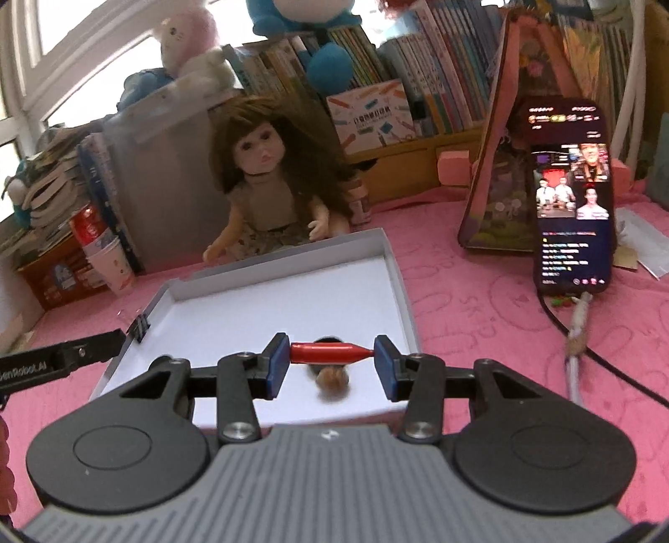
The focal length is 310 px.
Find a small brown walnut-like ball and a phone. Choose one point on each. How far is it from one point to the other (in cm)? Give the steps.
Small brown walnut-like ball: pixel (333, 378), depth ≈ 21.5 cm
Phone: pixel (570, 185), depth ≈ 19.5 cm
Gap in the image plane ≈ 24.5 cm
Depth gap = 21.5 − 19.5 = 2.0 cm
Straight-line distance = √(gap in the image plane² + depth gap²) = √(24.5² + 2.0²) = 24.6 cm
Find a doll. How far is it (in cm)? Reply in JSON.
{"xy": [279, 176], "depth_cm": 39.2}
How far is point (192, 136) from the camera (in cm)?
44.5
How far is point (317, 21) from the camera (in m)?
0.40
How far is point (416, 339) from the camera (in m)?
0.20
